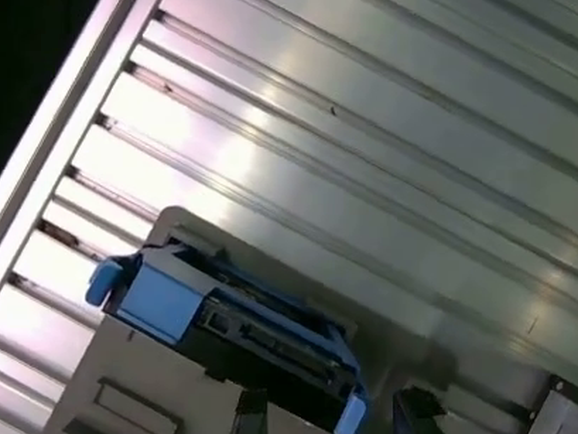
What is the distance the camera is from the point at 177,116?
1.226 ft

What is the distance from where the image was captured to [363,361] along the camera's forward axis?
36.7cm

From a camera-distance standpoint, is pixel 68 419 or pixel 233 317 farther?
pixel 68 419

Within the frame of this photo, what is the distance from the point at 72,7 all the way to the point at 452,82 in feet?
3.504

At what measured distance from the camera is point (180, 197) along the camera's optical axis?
373 mm

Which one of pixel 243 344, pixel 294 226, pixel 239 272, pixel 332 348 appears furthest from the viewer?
pixel 294 226

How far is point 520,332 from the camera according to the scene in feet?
1.222

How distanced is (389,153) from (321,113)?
0.053m

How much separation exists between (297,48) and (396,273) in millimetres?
165

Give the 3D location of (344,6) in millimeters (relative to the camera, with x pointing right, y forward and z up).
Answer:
(37, 375, 143)

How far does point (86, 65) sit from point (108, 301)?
0.707ft

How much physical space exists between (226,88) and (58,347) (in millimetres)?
204

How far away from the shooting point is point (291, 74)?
1.228ft

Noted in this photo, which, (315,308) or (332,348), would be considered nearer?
(332,348)

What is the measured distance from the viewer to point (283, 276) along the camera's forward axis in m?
0.367

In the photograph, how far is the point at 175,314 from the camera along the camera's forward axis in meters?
0.212

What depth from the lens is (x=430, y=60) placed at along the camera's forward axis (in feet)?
1.229

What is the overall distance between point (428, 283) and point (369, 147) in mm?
99

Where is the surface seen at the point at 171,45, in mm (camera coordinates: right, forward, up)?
(-79, 374, 115)

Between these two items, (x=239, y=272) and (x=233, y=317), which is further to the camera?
(x=239, y=272)

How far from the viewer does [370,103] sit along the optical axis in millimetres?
374

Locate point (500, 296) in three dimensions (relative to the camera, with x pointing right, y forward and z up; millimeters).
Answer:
(141, 373, -53)

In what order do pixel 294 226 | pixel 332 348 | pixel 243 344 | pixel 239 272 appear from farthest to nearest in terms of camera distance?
pixel 294 226, pixel 239 272, pixel 332 348, pixel 243 344
